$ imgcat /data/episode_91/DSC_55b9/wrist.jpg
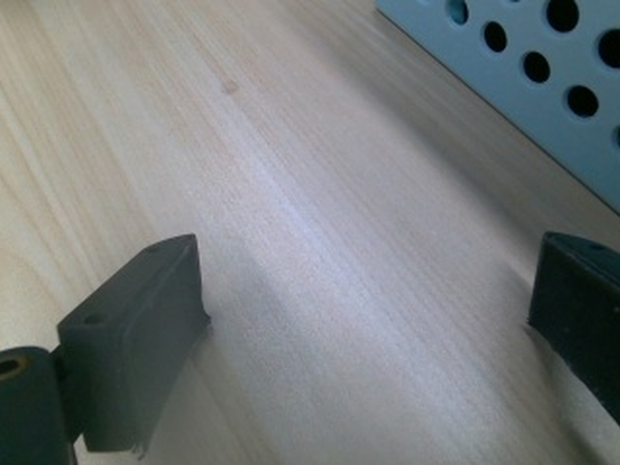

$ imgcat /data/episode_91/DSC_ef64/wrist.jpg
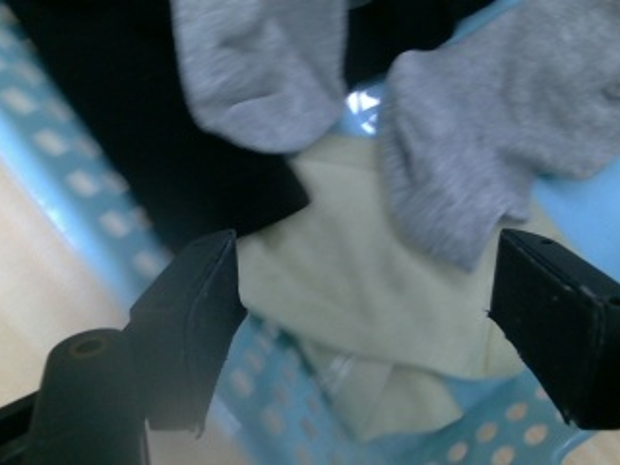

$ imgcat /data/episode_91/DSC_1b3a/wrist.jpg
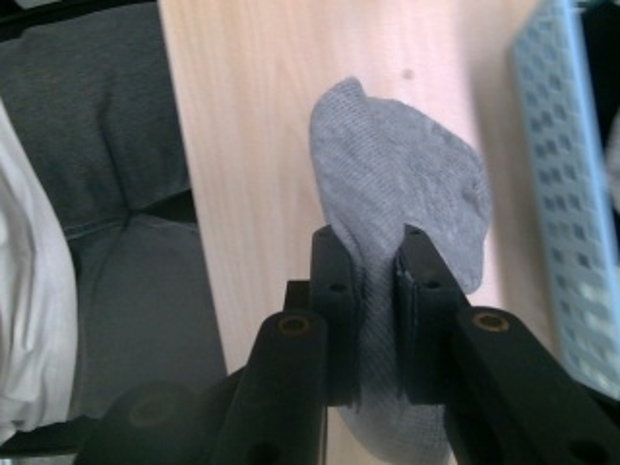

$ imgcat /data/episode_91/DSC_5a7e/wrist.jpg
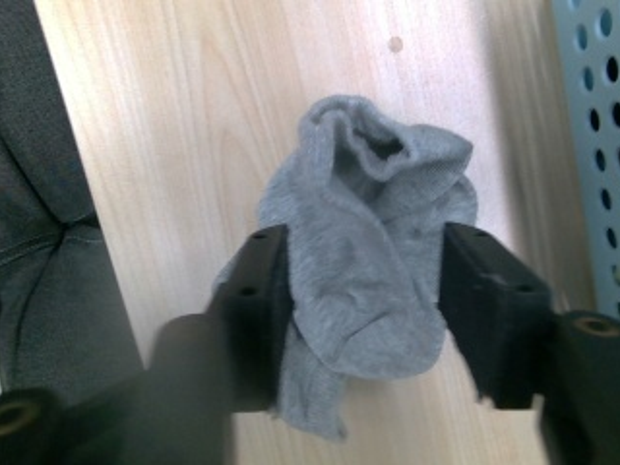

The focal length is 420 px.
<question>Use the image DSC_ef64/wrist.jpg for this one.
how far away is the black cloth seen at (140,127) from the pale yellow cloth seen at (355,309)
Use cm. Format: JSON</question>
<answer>{"answer_cm": 11.1}</answer>
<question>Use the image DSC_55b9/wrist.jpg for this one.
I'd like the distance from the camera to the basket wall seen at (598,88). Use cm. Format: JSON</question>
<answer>{"answer_cm": 9.6}</answer>
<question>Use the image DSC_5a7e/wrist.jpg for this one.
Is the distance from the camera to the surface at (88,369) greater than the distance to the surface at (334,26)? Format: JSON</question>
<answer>{"answer": true}</answer>
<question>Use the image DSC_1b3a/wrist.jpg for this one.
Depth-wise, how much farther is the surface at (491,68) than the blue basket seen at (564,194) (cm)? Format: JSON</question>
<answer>{"answer_cm": 4.4}</answer>
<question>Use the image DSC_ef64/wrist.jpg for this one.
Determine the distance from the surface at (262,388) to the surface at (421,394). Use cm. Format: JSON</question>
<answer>{"answer_cm": 8.5}</answer>
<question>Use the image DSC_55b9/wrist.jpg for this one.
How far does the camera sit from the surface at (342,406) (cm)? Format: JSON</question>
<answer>{"answer_cm": 9.1}</answer>
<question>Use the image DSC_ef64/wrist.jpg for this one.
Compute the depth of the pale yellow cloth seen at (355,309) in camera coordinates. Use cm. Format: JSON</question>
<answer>{"answer_cm": 18.1}</answer>
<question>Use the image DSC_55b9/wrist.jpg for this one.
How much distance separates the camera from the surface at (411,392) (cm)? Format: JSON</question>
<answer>{"answer_cm": 9.2}</answer>
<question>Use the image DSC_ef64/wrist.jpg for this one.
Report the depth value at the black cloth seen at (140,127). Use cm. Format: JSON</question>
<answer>{"answer_cm": 15.5}</answer>
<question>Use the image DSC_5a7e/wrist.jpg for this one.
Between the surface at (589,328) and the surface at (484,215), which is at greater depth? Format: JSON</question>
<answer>{"answer": "surface at (484,215)"}</answer>
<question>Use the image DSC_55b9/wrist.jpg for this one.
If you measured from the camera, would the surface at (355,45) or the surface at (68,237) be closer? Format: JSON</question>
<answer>{"answer": "surface at (68,237)"}</answer>
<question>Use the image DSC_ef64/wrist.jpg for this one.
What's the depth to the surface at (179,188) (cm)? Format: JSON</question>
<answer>{"answer_cm": 15.3}</answer>
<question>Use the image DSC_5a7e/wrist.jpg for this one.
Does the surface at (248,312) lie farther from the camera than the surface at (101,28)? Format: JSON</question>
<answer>{"answer": false}</answer>
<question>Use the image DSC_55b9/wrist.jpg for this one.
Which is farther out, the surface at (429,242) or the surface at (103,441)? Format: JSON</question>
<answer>{"answer": "surface at (429,242)"}</answer>
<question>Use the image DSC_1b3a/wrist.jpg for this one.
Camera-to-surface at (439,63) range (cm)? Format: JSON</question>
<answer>{"answer_cm": 25.9}</answer>
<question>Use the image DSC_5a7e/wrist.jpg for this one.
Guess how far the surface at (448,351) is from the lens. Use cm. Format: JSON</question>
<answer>{"answer_cm": 19.1}</answer>
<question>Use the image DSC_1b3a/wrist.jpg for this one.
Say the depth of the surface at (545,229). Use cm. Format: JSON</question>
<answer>{"answer_cm": 24.4}</answer>
